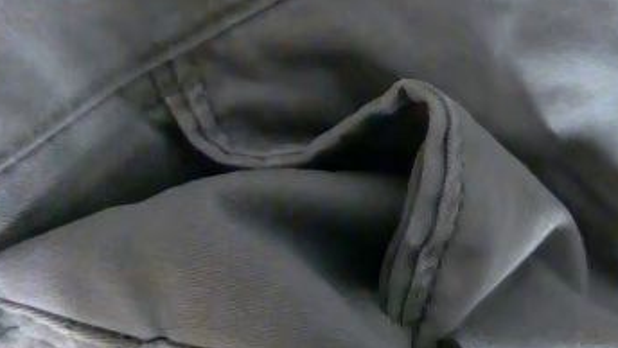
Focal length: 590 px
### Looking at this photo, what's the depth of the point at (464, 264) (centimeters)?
The camera is 10.3 cm from the point at (464, 264).

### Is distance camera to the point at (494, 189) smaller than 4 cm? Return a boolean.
false

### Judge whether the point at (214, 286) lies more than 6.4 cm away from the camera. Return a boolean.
true

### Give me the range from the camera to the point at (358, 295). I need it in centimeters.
Approximately 10.4 cm.

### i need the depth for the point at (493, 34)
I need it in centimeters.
Maybe 11.2 cm.

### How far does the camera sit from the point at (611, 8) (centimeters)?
About 11.0 cm.

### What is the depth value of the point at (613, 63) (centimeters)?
Close to 11.2 cm.

